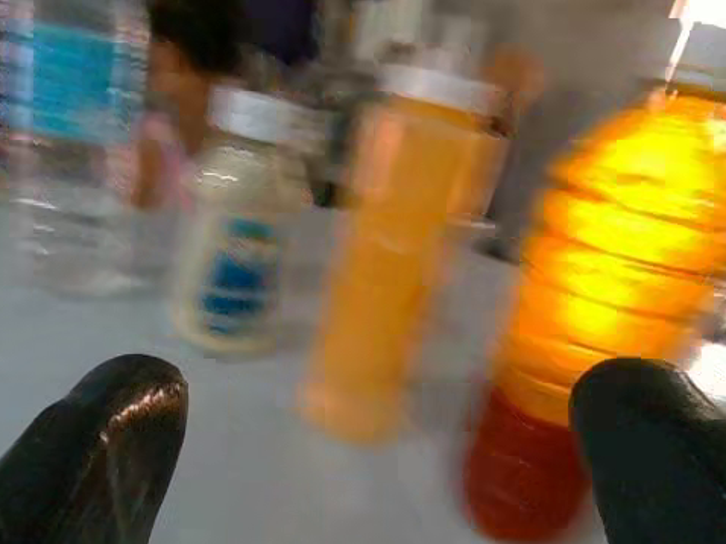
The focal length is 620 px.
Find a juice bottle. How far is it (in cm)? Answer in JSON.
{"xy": [631, 245], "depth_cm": 19.2}
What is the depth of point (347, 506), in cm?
25.5
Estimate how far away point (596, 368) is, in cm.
9.8
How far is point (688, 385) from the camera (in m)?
0.086
